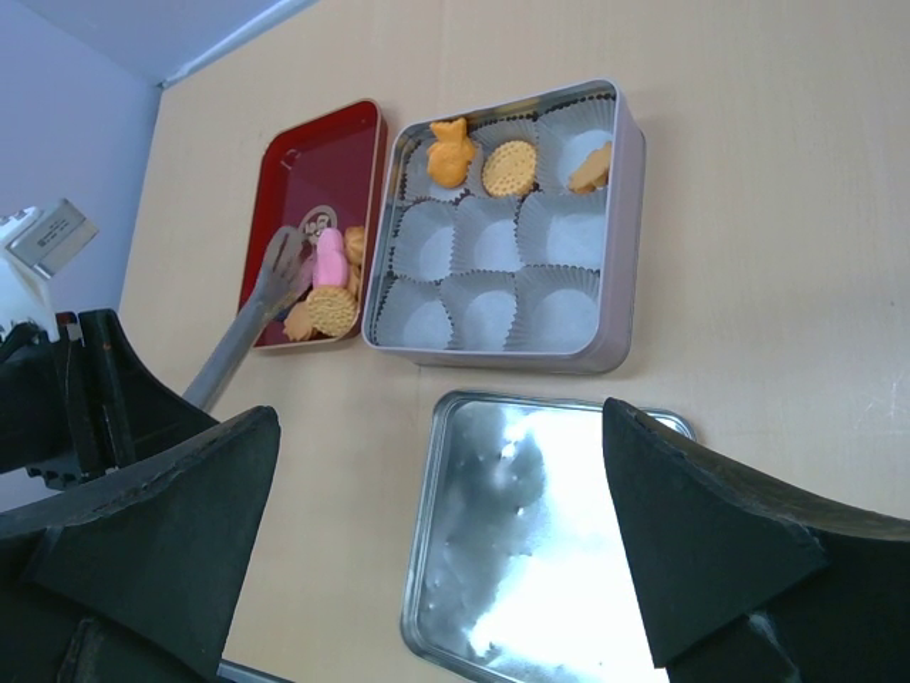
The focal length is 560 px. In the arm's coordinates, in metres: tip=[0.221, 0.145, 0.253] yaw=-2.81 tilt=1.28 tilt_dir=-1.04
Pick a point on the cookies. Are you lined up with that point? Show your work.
Cookies: at (332, 308)
Going straight down, the gripper lands at: (670, 487)
Error right in the image ≈ -0.246 m
Error up in the image ≈ 0.162 m
Image right, in the arm's axes = (cos(yaw), sin(yaw)) = (cos(-2.81), sin(-2.81)) = (-0.946, -0.326)
Image up, in the arm's axes = (-sin(yaw), cos(yaw)) = (0.326, -0.946)
Move = error right × image right + error up × image up = -0.246 × (-0.946, -0.326) + 0.162 × (0.326, -0.946) = (0.286, -0.073) m
Goal = tip + move = (0.221, 0.145) + (0.286, -0.073) = (0.507, 0.072) m
Length of the move = √(0.286² + (-0.073)²) = 0.295 m
Lined up (within 0.02 m)? 0.295 ≥ 0.02, so no
